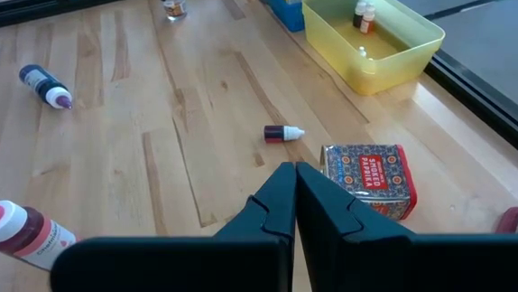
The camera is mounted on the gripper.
If the patterned tin at (366, 168) were picked up and set down at the small dark bottle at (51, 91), it would have traveled across the image to the left.
The answer for where the small dark bottle is vertically in the image relative to the patterned tin at (366, 168) is up.
